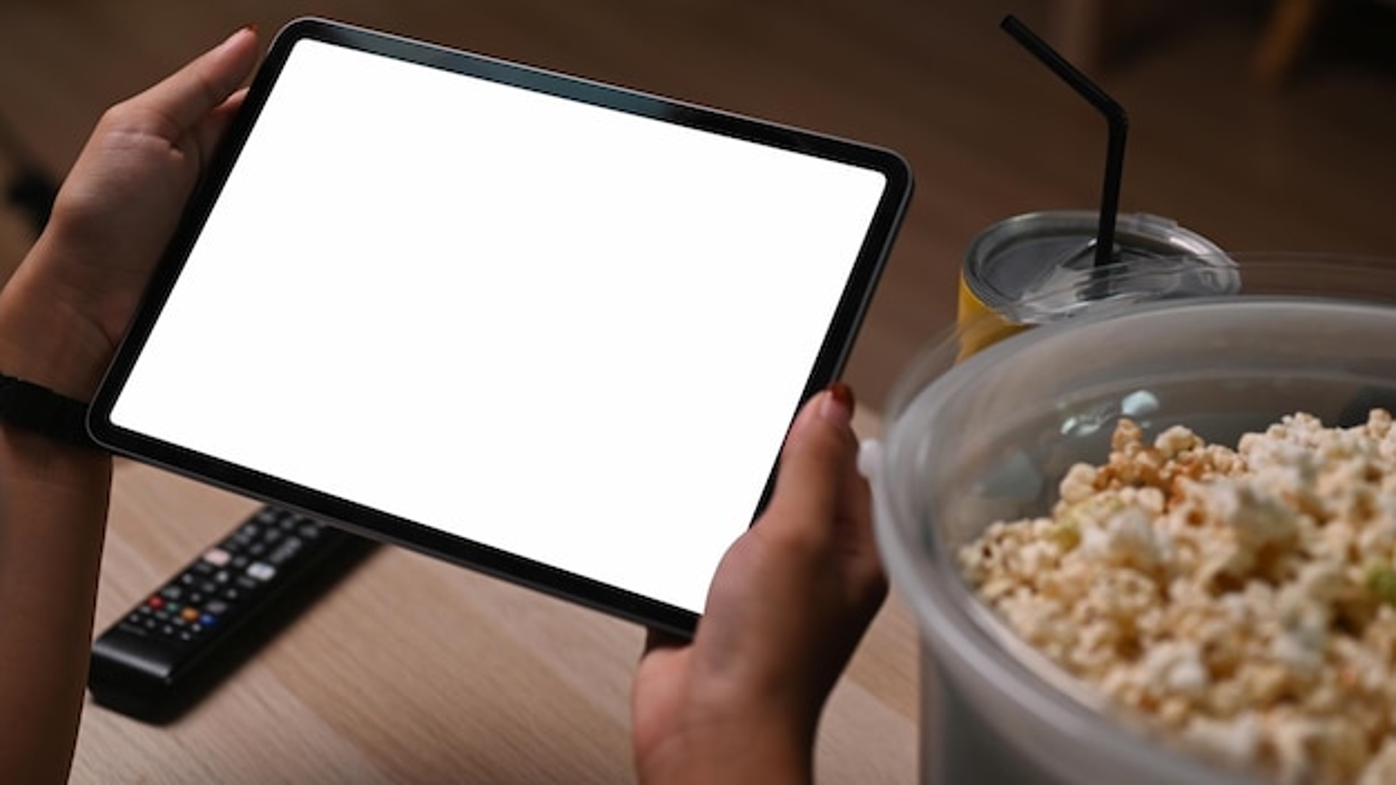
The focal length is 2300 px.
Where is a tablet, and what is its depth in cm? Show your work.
Pixel: (505, 315)
Opposite edges: (143, 302), (852, 322)
Span in pixels = sqrt((852 - 143)**2 + (322 - 302)**2) = 709 px
Actual span ~ 26.4 cm
Depth = focal length * actual span / span in pixels = 2300 * 26.4 / 709 = 85.6 cm
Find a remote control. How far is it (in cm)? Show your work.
Pixel: (217, 612)
Opposite edges: (97, 701), (333, 527)
Span in pixels = sqrt((333 - 97)**2 + (701 - 527)**2) = 293 px
Actual span ~ 12.0 cm
Depth = focal length * actual span / span in pixels = 2300 * 12.0 / 293 = 94.2 cm
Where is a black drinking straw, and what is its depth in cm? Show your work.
Pixel: (1111, 121)
Opposite edges: (1011, 14), (1113, 253)
Span in pixels = sqrt((1113 - 1011)**2 + (253 - 14)**2) = 260 px
Actual span ~ 9.3 cm
Depth = focal length * actual span / span in pixels = 2300 * 9.3 / 260 = 82.3 cm
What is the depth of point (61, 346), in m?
0.950
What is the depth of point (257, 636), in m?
0.940
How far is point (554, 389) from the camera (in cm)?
84.0
